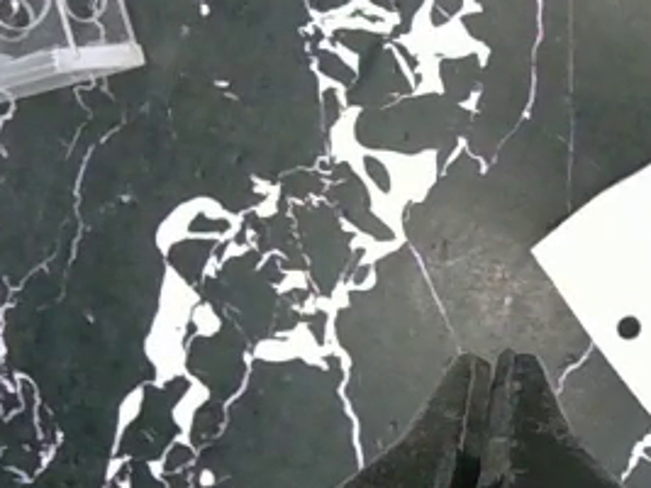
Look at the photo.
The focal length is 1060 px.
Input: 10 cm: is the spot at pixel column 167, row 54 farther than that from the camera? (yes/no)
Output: yes
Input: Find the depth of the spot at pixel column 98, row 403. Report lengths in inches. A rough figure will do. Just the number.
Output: 12
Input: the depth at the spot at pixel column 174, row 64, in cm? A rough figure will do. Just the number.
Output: 27
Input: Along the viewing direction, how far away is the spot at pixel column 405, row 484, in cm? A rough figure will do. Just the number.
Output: 10
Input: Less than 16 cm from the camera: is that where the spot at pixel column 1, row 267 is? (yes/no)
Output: no
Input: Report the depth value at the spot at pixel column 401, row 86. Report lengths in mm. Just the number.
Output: 251
